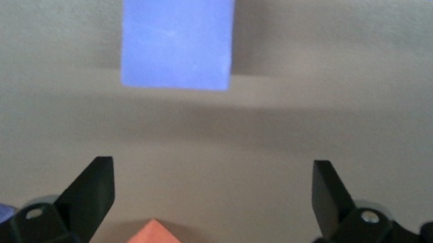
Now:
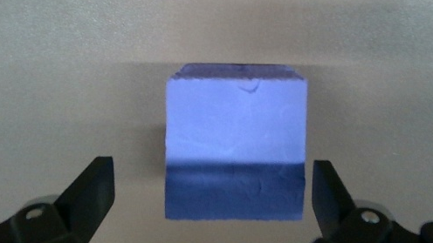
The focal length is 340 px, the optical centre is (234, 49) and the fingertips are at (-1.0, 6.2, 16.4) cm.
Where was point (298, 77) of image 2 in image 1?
out of view
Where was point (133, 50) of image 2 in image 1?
out of view
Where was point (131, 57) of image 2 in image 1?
out of view
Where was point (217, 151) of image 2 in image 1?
[162, 32]
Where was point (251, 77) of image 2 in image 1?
out of view
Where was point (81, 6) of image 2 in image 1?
out of view
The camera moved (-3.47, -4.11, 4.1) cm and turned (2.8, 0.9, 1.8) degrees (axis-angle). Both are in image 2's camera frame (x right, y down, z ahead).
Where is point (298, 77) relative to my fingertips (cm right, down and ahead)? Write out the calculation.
In image 1: out of view, so can't triangulate
Estimated depth ~ 14.9 cm
Right of the camera = (x - centre x) * depth / focal length = (298 - 234) * 14.9 / 340 = 2.8 cm
Down from the camera = (y - centre y) * depth / focal length = (77 - 49) * 14.9 / 340 = 1.2 cm
Offset = (right, down, depth) - fingertips = (2.8, 1.2, 14.9) - (-1.0, 6.2, 16.4) = (3.8, -5.0, -1.5) cm
Between the fingers? no
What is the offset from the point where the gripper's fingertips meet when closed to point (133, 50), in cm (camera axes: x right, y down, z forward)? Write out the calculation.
In image 1: out of view, so can't triangulate
Estimated depth ~ 19.5 cm
Right of the camera = (x - centre x) * depth / focal length = (133 - 234) * 19.5 / 340 = -5.8 cm
Down from the camera = (y - centre y) * depth / focal length = (50 - 49) * 19.5 / 340 = 0.1 cm
Offset = (right, down, depth) - fingertips = (-5.8, 0.1, 19.5) - (-1.0, 6.2, 16.4) = (-4.8, -6.1, 3.1) cm
Between the fingers? no
